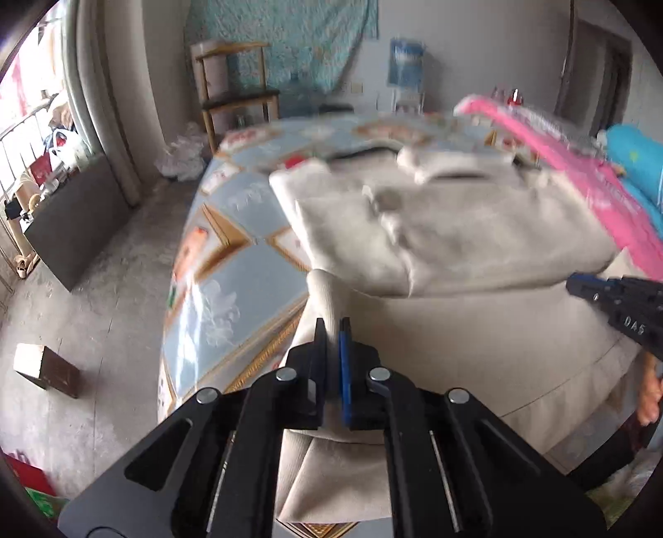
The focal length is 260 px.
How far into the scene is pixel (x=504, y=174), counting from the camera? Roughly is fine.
11 in
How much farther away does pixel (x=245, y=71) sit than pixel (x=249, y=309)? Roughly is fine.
45 in
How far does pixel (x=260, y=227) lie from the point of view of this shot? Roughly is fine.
10 in
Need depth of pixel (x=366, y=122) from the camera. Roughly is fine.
19 in
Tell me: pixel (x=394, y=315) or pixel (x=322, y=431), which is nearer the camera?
pixel (x=322, y=431)
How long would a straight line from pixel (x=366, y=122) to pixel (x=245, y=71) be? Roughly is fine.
60 in
